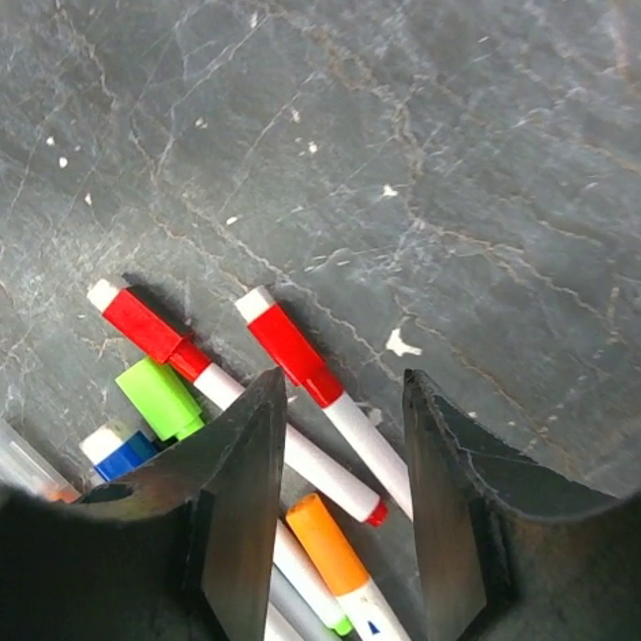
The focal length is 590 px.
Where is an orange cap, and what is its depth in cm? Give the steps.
Position in the image: (343, 572)
Edges: (298, 501), (354, 589)
Apparent size = sqrt((354 - 298)^2 + (589 - 501)^2) = 104 px
Actual size ≈ 3.2 cm
Distance = focal length * actual size / apparent size = 590 * 3.2 / 104 = 18.2 cm
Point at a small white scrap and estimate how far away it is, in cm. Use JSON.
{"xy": [394, 344], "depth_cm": 18.1}
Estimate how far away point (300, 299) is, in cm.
18.1
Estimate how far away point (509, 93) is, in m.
0.171
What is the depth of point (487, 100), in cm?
17.2
